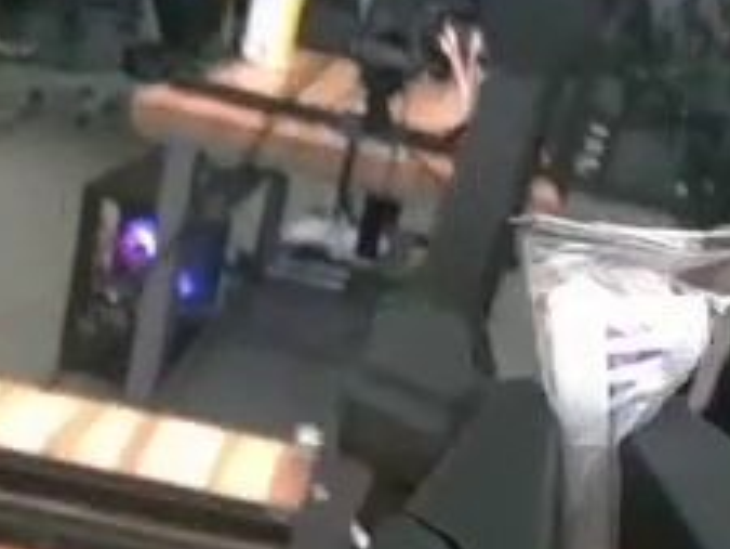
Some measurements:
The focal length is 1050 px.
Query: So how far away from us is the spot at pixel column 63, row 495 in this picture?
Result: 66.6 cm
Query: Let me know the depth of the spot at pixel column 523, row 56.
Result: 56.0 cm
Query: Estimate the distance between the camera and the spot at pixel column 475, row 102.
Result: 57.2 cm
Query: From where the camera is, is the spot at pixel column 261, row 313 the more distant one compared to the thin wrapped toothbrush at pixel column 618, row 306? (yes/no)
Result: Yes
